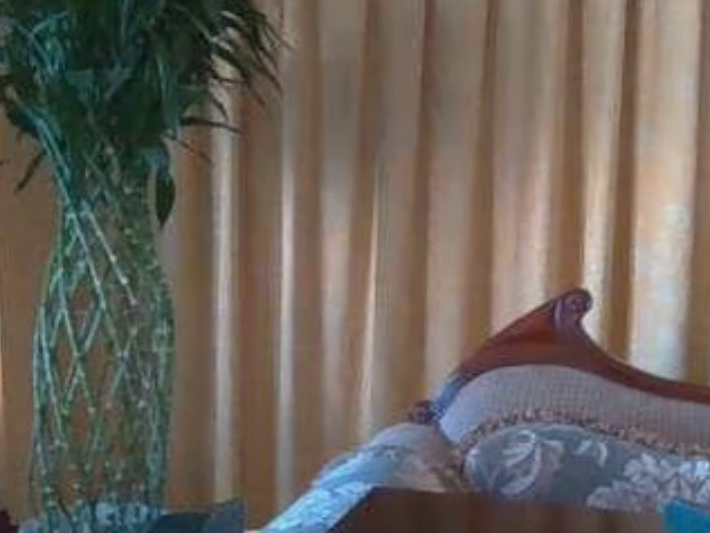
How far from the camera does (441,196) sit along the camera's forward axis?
2.461 meters

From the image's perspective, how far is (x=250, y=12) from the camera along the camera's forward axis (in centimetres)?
205.9

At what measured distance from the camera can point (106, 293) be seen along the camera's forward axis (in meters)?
1.935

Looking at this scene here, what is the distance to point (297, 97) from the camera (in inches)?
100.98

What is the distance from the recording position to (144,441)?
79.86 inches

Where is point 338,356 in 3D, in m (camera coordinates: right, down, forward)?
(-0.047, 0.263, 2.584)

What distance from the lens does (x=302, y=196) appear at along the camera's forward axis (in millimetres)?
2569

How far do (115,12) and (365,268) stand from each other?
1.006 metres

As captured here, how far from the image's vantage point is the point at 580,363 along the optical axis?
180.9 centimetres

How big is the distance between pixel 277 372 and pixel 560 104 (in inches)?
43.11

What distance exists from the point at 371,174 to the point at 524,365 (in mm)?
885

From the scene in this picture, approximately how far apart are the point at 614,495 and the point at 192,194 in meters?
1.598

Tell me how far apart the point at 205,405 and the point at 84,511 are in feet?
2.313

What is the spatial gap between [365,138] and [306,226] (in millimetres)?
300

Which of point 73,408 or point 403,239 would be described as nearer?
point 73,408

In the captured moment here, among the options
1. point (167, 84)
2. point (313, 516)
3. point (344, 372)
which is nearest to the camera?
point (313, 516)

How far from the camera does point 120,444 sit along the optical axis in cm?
201.3

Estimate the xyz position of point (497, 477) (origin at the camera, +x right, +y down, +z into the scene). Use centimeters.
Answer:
(25.7, 38.1, 156.7)

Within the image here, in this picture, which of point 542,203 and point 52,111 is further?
point 542,203

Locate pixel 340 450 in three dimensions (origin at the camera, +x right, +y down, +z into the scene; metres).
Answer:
(-0.041, 0.532, 2.541)

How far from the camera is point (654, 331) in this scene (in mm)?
2283

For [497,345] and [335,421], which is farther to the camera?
[335,421]

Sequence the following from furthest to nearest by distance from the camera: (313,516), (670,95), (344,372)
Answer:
(344,372)
(670,95)
(313,516)
